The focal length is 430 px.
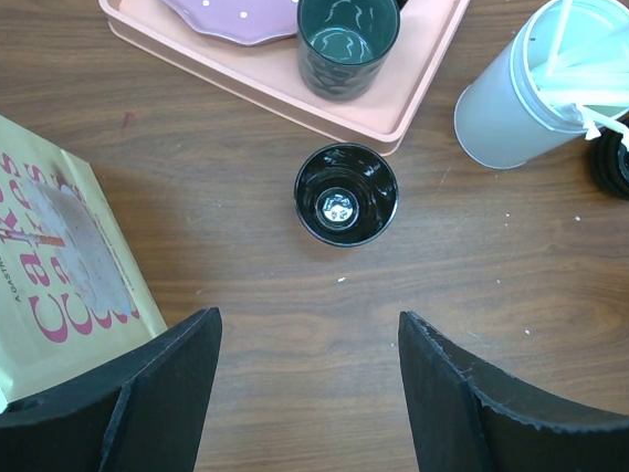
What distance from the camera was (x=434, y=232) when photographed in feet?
1.53

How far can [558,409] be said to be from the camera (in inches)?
2.68

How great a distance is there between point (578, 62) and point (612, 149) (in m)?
0.13

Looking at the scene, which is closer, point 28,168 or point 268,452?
point 28,168

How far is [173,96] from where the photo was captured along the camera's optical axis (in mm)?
471

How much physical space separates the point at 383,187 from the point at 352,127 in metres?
0.08

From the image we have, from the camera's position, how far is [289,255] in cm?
46.1

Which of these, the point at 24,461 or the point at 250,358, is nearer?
the point at 24,461

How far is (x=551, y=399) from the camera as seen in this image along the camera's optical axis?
7.6cm

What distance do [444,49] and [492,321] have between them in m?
0.30

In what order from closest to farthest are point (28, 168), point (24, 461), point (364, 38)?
point (24, 461) → point (28, 168) → point (364, 38)

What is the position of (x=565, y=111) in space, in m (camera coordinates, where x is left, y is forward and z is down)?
(-0.190, 0.318, -0.094)

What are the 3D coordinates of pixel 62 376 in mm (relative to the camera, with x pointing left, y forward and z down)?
(132, 227, 73)

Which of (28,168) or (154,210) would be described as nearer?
(28,168)

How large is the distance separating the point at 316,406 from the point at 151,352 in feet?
1.25

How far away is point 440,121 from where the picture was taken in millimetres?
477

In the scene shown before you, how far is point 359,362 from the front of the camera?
45.4 centimetres

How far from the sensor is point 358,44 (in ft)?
1.46

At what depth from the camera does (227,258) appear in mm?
459

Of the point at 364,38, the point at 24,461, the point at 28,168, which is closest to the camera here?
the point at 24,461

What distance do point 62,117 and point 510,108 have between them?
1.463 feet

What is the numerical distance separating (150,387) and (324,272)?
1.224ft

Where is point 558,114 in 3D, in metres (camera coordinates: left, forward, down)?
(-0.186, 0.321, -0.093)
